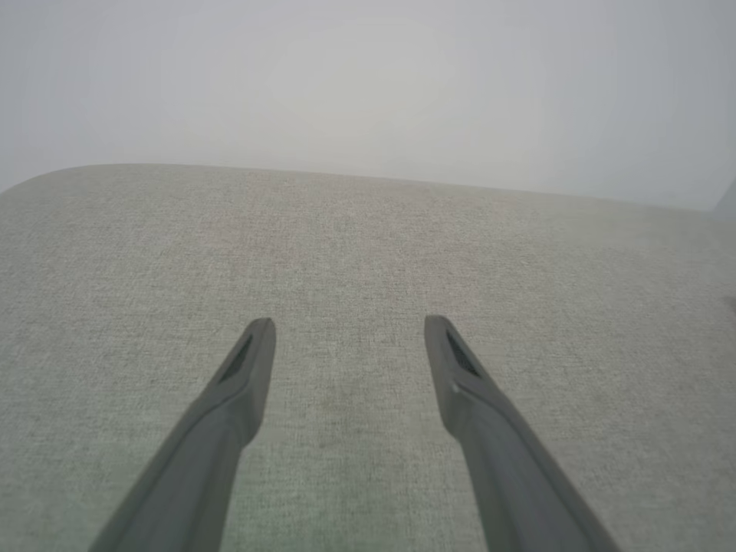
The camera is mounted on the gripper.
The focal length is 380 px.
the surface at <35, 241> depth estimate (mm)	255
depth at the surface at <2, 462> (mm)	136
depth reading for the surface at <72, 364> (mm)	174
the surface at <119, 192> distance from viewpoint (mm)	318
